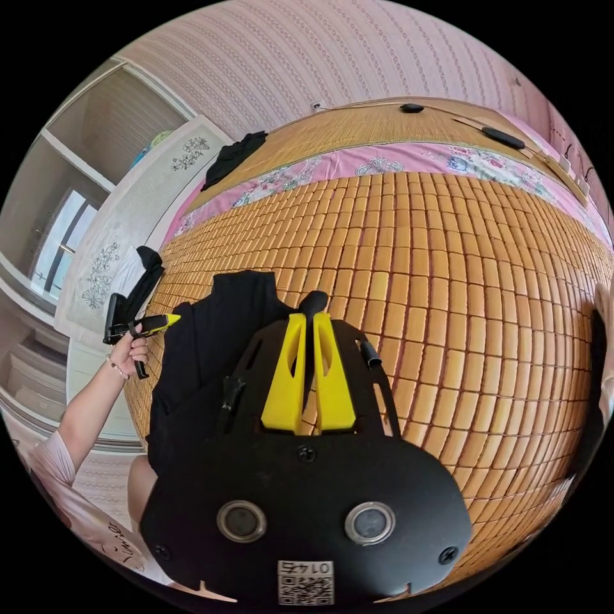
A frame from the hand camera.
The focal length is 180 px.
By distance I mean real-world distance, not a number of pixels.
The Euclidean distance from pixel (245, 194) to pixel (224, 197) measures 7.7 in.
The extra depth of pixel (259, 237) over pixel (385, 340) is 7.5 in.
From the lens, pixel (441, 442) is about 5.1 in away.
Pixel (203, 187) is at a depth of 38.8 in.
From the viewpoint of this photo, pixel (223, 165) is 35.8 in away.
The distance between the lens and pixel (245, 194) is 21.8 in.
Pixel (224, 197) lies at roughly 25.9 in from the camera.
